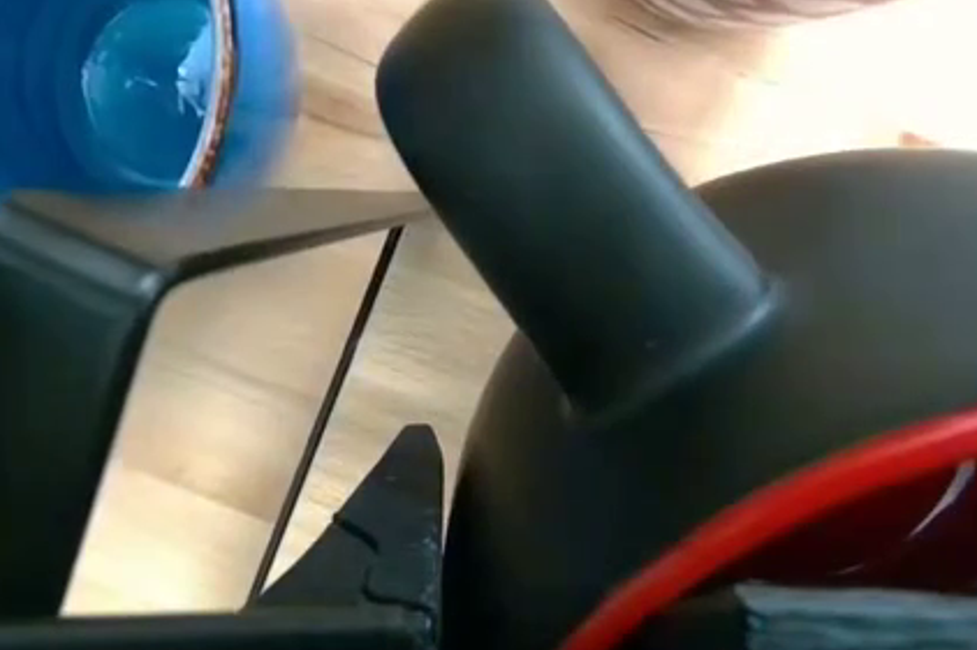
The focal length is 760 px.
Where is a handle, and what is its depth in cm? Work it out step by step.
Position in the image: (568, 216)
Edge pixels: (465, 255), (643, 129)
Size in pixels = sqrt((643 - 465)^2 + (255 - 129)^2) = 218 px
True size: about 2.0 cm
Distance from the camera = focal length * true size / size in pixels = 760 * 2.0 / 218 = 7.0 cm
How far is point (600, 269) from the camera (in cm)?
7.0
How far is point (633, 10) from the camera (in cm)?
20.1
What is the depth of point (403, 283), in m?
0.222
